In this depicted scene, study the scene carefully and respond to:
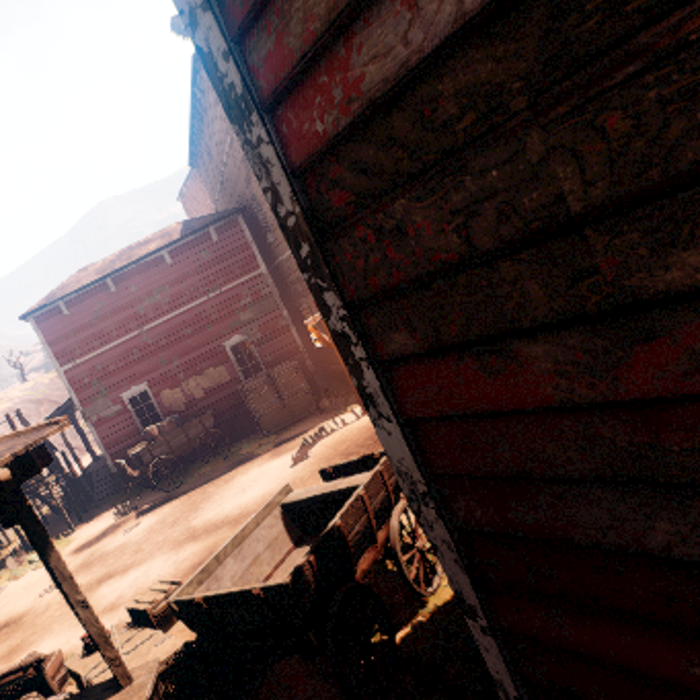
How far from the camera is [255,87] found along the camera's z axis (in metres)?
2.14

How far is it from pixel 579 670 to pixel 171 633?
704 cm

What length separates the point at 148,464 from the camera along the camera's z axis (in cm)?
1983

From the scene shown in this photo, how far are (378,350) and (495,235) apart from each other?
25.9 inches

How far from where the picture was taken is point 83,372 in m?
21.9

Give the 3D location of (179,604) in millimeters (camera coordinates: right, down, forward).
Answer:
(-1755, 2626, 6331)

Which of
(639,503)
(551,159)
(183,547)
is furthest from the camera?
(183,547)

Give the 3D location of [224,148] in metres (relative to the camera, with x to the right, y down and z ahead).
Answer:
(-4.36, -6.70, 23.20)

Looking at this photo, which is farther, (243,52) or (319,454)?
(319,454)

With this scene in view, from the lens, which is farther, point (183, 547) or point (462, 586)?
point (183, 547)

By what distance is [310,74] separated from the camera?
195cm

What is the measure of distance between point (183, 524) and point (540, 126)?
15.5 meters

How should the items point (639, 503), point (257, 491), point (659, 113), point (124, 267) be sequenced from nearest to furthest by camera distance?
point (659, 113)
point (639, 503)
point (257, 491)
point (124, 267)

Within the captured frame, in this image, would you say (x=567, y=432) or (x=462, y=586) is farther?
(x=462, y=586)

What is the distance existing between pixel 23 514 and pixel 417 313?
5455mm

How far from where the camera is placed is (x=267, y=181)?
2.26 m

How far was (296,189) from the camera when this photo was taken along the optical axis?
2184 mm

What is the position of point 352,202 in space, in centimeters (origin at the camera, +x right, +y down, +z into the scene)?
(-1, -42, 204)

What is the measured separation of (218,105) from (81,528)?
14.2 meters

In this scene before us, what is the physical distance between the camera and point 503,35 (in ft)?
4.87

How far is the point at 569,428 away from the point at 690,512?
329 millimetres

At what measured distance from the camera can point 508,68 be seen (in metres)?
1.50

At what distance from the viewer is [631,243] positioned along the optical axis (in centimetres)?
144
